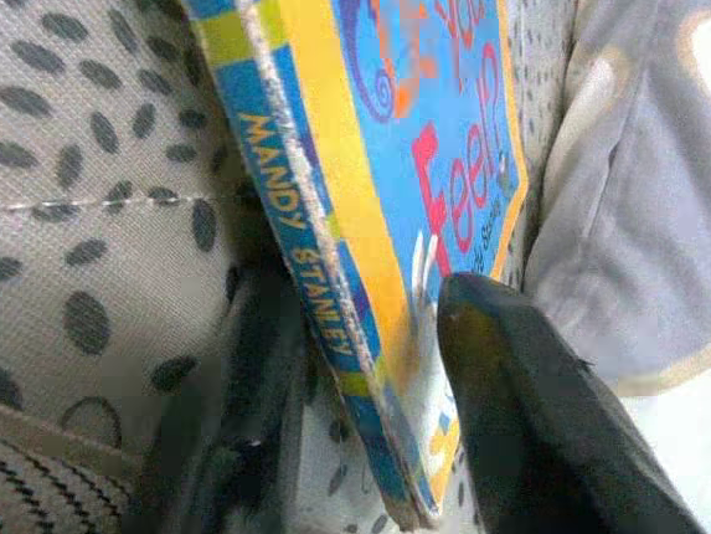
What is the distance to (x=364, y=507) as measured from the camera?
0.115 m

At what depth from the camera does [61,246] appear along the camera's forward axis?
0.214ft

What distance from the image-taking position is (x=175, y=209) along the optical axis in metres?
0.075

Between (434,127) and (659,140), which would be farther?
(659,140)

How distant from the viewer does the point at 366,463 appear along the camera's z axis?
0.115 m

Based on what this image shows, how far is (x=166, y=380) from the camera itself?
75mm

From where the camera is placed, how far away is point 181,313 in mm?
75

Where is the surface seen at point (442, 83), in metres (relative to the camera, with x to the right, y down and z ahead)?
(0.023, -0.049, 0.133)

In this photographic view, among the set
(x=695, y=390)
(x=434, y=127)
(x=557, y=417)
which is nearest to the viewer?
(x=557, y=417)

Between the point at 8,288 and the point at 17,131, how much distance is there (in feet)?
0.064

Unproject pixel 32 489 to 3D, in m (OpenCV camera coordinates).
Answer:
(-0.040, 0.028, 0.062)

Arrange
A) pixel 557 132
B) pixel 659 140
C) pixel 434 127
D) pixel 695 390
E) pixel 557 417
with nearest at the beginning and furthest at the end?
pixel 557 417, pixel 434 127, pixel 695 390, pixel 659 140, pixel 557 132

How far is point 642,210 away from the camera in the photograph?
229 millimetres

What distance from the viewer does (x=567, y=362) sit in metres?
0.070

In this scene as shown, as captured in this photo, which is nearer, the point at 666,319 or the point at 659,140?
the point at 666,319

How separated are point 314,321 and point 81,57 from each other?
50mm

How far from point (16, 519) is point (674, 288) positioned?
226 millimetres

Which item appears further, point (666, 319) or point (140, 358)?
point (666, 319)

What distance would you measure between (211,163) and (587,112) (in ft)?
0.812

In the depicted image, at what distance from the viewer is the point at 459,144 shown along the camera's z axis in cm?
14.5

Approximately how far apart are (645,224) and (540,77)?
0.296ft

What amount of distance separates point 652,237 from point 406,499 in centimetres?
17.7

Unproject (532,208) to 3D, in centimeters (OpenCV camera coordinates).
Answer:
(9.2, -3.0, 26.2)
